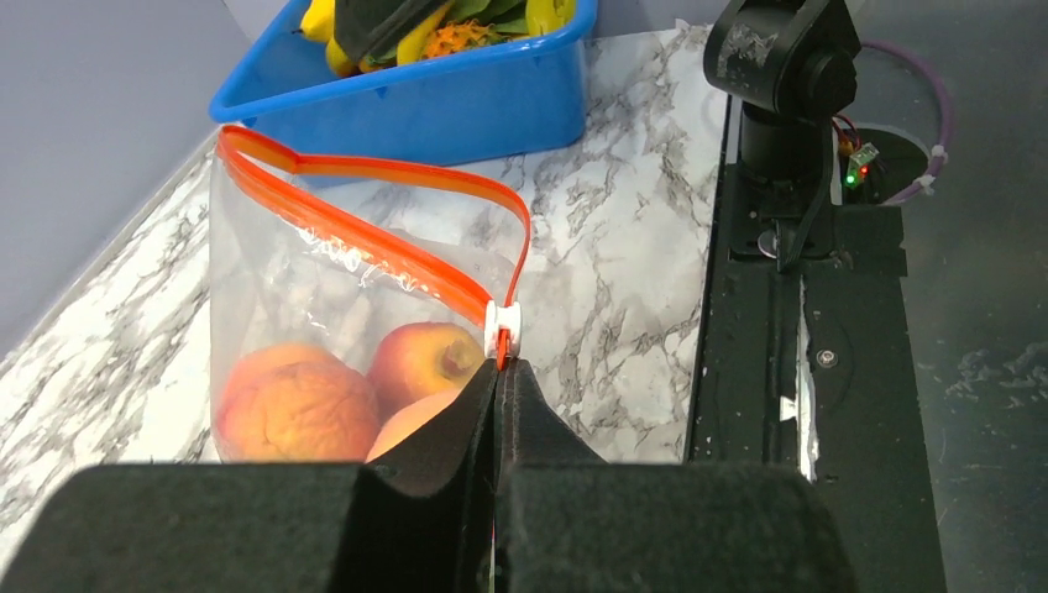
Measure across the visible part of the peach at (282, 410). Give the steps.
Physical size: about 6.6 cm
Endpoints: (217, 411), (377, 409)
Size in the image = sqrt((377 - 217)^2 + (411 - 409)^2) = 160 px
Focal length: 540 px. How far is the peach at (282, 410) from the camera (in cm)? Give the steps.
Distance from the camera = focal length * physical size / size in the image = 540 * 6.6 / 160 = 22.3 cm
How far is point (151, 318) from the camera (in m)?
0.559
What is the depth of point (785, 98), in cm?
33.6
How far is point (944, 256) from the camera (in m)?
0.354
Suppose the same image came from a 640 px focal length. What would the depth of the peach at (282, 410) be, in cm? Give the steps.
Distance from the camera = focal length * physical size / size in the image = 640 * 6.6 / 160 = 26.4 cm
